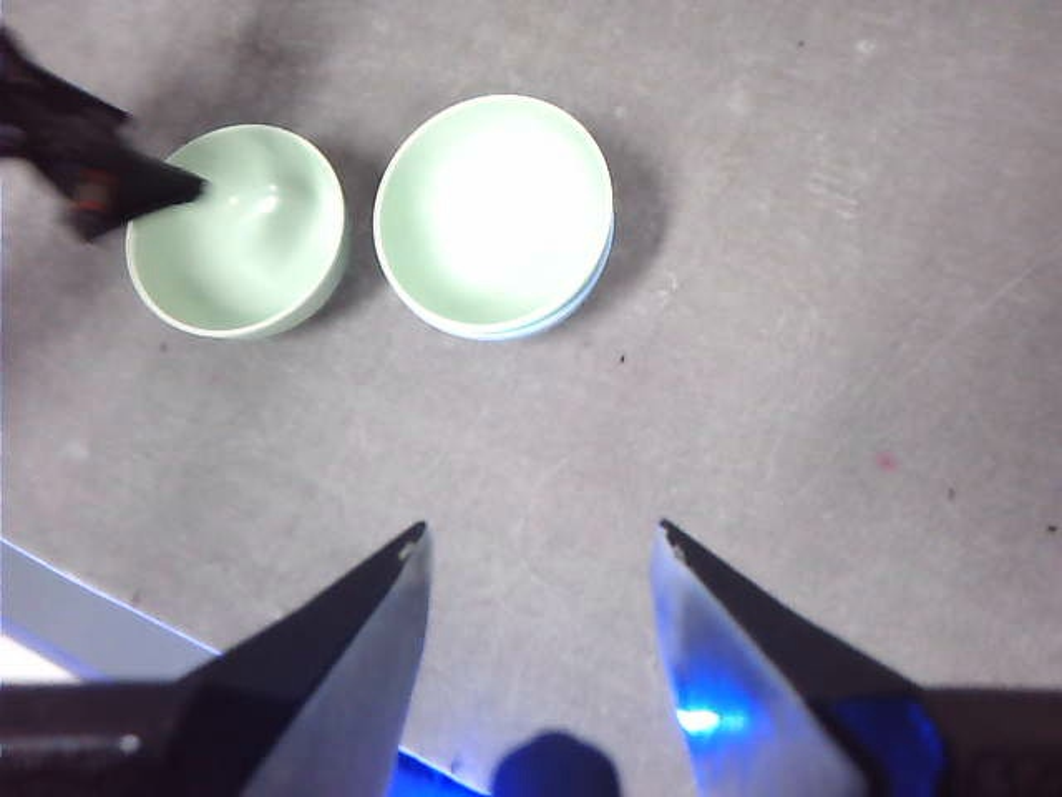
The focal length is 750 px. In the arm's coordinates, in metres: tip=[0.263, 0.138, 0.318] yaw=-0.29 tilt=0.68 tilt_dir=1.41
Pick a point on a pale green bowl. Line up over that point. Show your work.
Pale green bowl: pixel (241, 261)
Going straight down, the gripper lands at: (592, 601)
Gap right in the picture ≈ -0.229 m
Gap up in the picture ≈ 0.215 m
Picture right, in the arm's axes = (cos(yaw), sin(yaw)) = (cos(-0.29), sin(-0.29)) = (0.958, -0.286)
Picture up, in the arm's axes = (-sin(yaw), cos(yaw)) = (0.286, 0.958)
Move = gap right · picture right + gap up · picture up = -0.229 · (0.958, -0.286) + 0.215 · (0.286, 0.958) = (-0.158, 0.271) m
New position = tip + move = (0.263, 0.138) + (-0.158, 0.271) = (0.105, 0.409) m
Length of the move = √((-0.158)² + 0.271²) = 0.314 m
Already lined up (within 0.02 m)? 0.314 ≥ 0.02, so no
